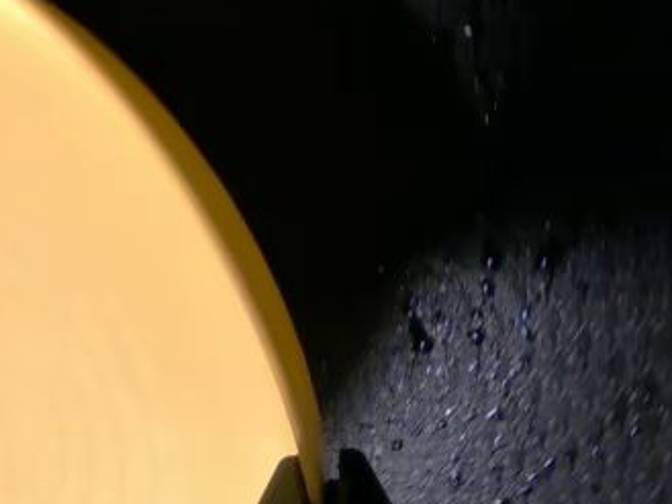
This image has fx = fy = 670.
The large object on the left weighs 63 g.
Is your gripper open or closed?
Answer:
Nearly closed
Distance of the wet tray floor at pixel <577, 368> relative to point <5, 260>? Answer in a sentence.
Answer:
From point <5, 260> to the wet tray floor at pixel <577, 368> it is 0.107 meters.
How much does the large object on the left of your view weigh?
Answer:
63 g
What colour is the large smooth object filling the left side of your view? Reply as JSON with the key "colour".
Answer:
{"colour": "yellow-orange"}
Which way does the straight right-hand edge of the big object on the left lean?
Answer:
That edge is curved, not straight.
